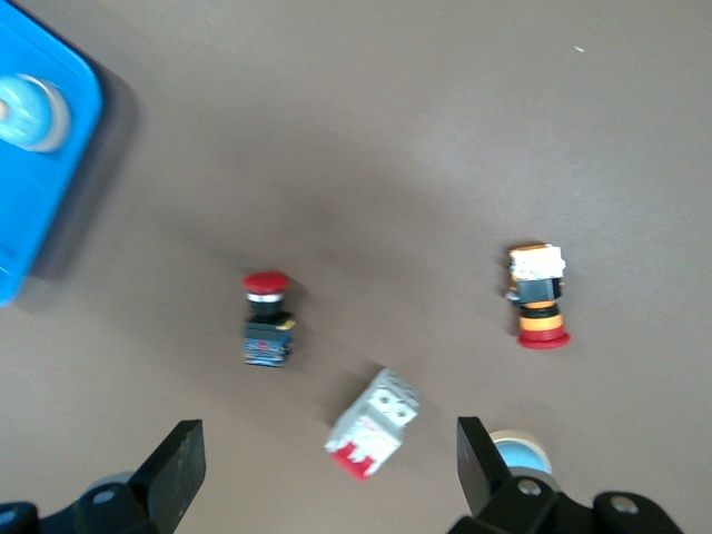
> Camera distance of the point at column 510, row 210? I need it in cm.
33.8
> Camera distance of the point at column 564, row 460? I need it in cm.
36.8
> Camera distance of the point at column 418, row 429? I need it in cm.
39.0
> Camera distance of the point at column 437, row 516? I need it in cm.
40.3
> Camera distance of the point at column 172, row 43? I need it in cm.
36.4
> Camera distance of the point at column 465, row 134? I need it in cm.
33.4
